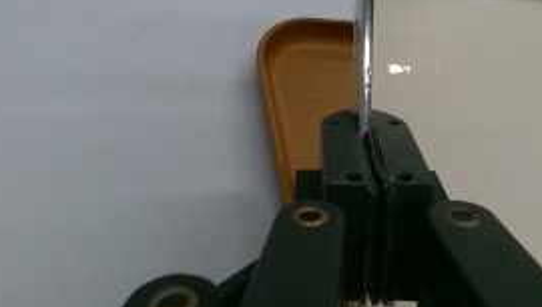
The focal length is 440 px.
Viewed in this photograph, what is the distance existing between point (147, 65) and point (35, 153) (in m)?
0.06

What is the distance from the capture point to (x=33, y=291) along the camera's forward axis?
0.14 metres

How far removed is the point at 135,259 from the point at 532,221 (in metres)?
0.14

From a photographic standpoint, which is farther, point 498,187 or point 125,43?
point 125,43

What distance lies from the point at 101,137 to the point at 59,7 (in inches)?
3.10

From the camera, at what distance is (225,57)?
0.701ft

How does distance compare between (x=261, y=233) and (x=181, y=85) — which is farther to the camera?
(x=181, y=85)

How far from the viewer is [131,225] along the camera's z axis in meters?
0.16

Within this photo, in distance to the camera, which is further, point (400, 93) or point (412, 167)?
point (400, 93)

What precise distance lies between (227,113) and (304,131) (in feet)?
0.11

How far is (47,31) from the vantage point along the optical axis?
0.20 m

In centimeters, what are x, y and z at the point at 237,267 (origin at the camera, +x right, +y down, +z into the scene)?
(-1.1, 4.0, 15.8)

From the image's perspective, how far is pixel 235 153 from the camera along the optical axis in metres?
0.18

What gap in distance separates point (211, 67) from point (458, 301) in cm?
16.9

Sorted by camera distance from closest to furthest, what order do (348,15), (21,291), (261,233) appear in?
(21,291), (261,233), (348,15)

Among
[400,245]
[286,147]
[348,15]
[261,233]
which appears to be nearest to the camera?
[400,245]

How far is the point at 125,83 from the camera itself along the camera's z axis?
19.3 centimetres

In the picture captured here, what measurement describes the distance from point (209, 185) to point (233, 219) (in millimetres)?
17

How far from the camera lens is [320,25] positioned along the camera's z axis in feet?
0.73

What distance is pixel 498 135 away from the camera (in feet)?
0.52

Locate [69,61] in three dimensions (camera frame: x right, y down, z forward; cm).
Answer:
(-8.6, -4.0, 19.4)

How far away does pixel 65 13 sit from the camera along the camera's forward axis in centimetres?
20.9

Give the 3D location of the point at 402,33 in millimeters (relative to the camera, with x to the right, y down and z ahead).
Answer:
(49, -44, 154)
